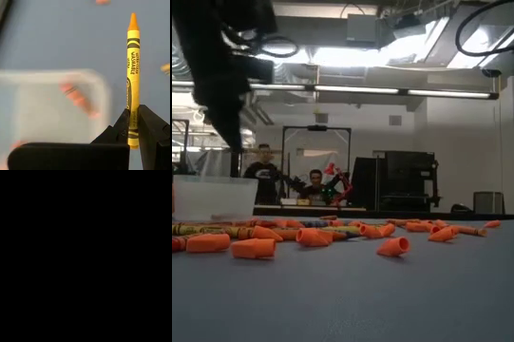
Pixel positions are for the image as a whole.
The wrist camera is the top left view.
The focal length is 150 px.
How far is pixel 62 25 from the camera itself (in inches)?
10.16

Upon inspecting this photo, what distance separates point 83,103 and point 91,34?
10.4 cm

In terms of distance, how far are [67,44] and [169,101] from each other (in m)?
0.174

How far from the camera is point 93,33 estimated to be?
233mm

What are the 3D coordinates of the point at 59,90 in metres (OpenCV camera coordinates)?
(-0.038, 0.009, 0.250)

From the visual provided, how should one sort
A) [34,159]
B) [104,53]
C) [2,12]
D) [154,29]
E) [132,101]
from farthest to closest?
[2,12] → [104,53] → [154,29] → [132,101] → [34,159]

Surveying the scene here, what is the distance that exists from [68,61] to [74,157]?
22.1 centimetres

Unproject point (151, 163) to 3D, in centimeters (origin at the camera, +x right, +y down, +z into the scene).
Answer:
(2.9, 3.4, 6.2)

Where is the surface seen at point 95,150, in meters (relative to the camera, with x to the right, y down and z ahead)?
(0.002, 0.015, 0.034)

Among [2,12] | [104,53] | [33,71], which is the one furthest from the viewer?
[2,12]

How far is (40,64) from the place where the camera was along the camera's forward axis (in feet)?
0.889

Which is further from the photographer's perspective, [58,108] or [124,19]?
[58,108]

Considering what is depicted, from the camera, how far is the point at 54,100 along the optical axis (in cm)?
25.4

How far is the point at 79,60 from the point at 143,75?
0.100 metres

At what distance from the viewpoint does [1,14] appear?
302 millimetres

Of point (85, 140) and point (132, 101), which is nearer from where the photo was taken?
point (132, 101)

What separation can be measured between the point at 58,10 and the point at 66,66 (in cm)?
9.5

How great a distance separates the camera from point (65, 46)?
25.3cm

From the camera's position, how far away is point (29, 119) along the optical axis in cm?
27.3

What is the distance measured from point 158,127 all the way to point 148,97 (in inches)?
5.36

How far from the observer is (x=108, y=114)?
21.4 centimetres

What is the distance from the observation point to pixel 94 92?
225mm

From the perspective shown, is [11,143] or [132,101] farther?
[11,143]
